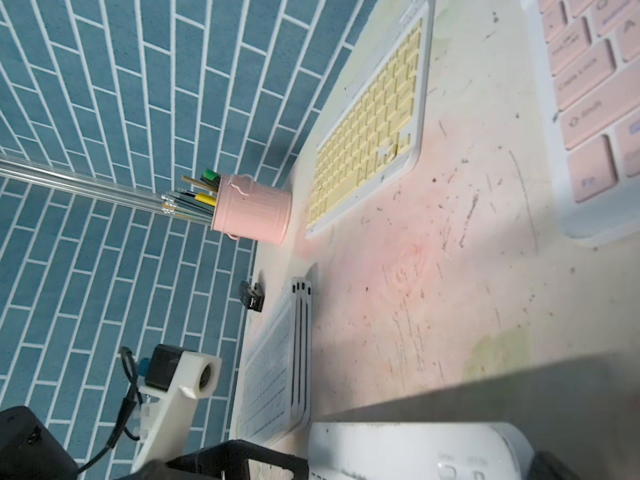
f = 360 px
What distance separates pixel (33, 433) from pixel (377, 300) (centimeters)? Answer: 23.8 centimeters
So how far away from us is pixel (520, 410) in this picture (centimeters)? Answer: 12.9 centimeters
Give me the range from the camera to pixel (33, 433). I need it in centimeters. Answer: 23.4 centimeters
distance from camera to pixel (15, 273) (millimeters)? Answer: 775 millimeters
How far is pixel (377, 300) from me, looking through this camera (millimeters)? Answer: 254 millimeters
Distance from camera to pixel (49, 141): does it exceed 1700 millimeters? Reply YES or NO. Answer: NO
